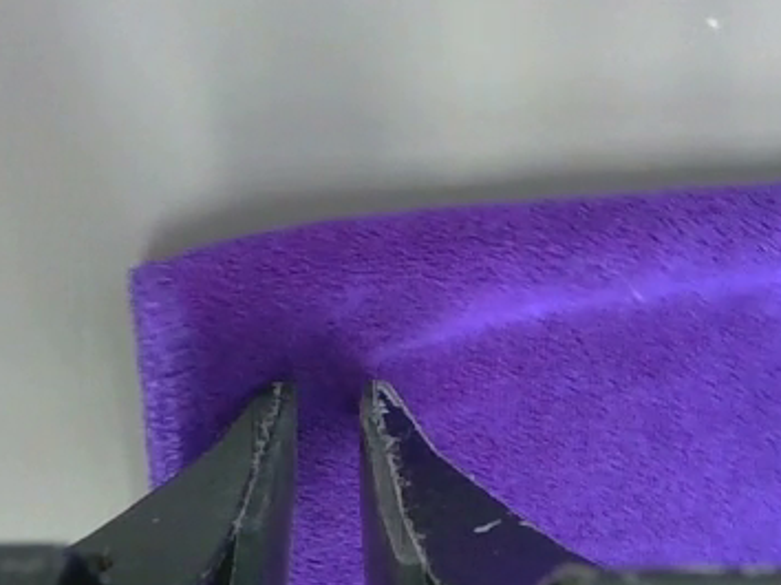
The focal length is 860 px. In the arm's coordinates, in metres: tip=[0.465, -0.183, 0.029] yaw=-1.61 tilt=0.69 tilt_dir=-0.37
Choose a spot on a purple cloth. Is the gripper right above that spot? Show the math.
Purple cloth: at (740, 374)
Spot straight below the gripper: (318, 397)
Gap right in the image ≈ 0.087 m
Gap up in the image ≈ -0.004 m
Image right, in the arm's axes = (cos(yaw), sin(yaw)) = (cos(-1.61), sin(-1.61)) = (-0.039, -0.999)
Image up, in the arm's axes = (-sin(yaw), cos(yaw)) = (0.999, -0.039)
Move = gap right · image right + gap up · image up = 0.087 · (-0.039, -0.999) + (-0.004) · (0.999, -0.039) = (-0.007, -0.087) m
Goal = tip + move = (0.465, -0.183) + (-0.007, -0.087) = (0.458, -0.270) m
Length of the move = √((-0.007)² + (-0.087)²) = 0.087 m
Lined up (within 0.02 m)? 0.087 ≥ 0.02, so no
